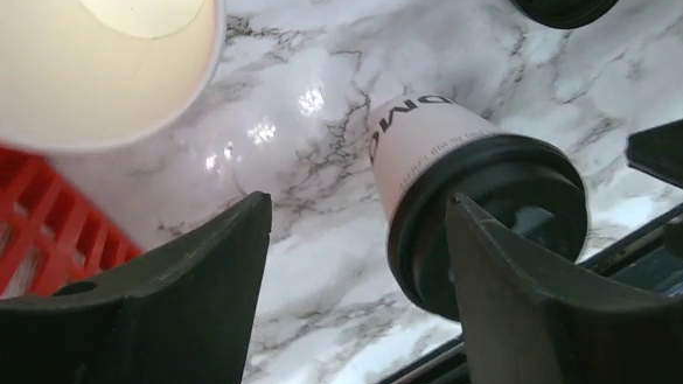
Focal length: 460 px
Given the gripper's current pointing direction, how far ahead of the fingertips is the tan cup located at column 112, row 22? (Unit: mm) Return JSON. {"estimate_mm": 104}
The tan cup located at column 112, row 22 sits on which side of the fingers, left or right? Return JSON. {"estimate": "left"}
